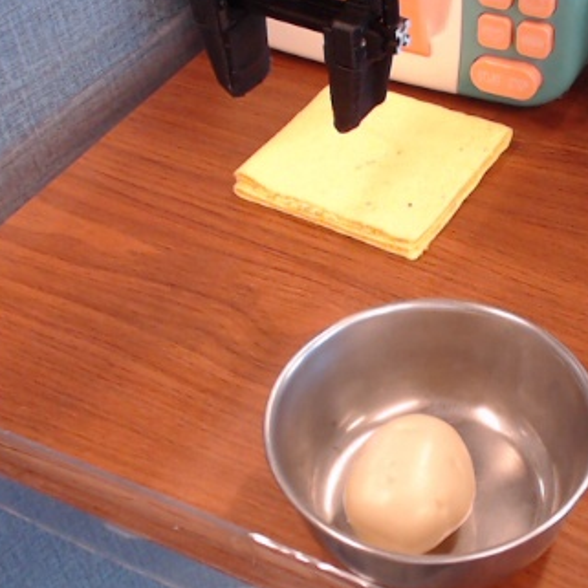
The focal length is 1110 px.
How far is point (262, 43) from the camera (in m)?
0.46
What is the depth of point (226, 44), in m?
0.44
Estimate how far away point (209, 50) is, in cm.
44.8
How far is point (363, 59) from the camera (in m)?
0.41
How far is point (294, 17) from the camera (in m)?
0.42
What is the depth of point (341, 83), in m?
0.42
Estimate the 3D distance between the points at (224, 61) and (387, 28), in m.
0.08
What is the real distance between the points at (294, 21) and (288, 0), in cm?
0.8
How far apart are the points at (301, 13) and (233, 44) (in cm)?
4.1
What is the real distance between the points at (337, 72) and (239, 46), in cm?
5.8
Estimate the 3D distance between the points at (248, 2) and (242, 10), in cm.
0.5
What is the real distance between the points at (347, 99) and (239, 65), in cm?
5.9
